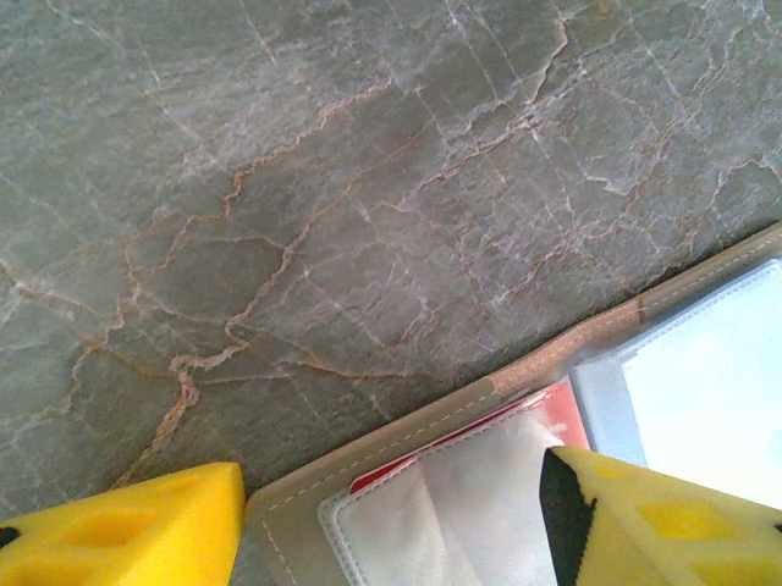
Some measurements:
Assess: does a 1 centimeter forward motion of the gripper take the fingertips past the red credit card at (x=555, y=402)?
No.
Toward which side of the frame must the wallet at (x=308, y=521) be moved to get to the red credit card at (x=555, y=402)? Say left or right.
Right.
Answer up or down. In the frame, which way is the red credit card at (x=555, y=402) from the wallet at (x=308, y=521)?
Up.
